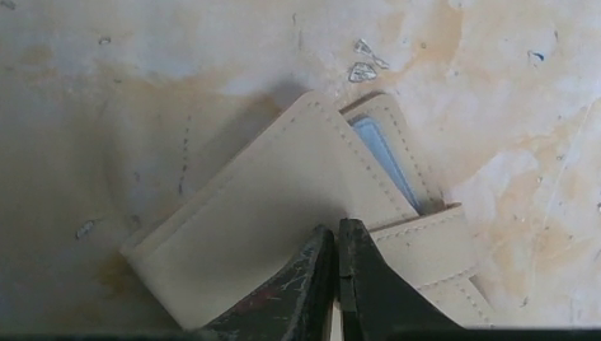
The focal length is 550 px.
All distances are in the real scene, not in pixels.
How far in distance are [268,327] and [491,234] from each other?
0.120 m

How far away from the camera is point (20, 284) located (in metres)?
0.149

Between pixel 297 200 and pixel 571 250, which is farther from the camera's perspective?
pixel 571 250

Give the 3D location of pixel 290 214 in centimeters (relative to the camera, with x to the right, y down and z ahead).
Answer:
(-0.2, 1.1, 14.7)

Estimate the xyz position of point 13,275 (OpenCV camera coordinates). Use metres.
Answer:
(-0.073, 0.027, 0.148)

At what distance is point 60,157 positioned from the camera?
0.471ft

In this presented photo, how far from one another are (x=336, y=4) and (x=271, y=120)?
0.036 meters

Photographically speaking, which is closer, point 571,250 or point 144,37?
point 144,37

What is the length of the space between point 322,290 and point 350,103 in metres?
0.060

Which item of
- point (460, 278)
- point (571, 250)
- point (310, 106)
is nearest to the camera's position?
point (310, 106)

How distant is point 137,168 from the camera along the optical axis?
148mm

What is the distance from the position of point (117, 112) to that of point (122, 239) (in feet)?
0.112

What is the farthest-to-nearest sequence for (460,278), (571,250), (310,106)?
(571,250)
(460,278)
(310,106)

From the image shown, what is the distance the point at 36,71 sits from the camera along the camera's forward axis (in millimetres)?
138

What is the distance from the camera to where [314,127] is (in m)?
0.141

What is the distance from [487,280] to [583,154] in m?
0.054

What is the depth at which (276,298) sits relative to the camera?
0.302 ft

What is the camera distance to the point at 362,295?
92 millimetres

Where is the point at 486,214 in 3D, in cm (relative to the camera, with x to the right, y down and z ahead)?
(6.1, 1.4, 17.5)

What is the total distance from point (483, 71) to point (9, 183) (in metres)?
0.134

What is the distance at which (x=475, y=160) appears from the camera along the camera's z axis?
170mm

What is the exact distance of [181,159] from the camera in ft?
0.492

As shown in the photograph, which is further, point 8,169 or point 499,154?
point 499,154
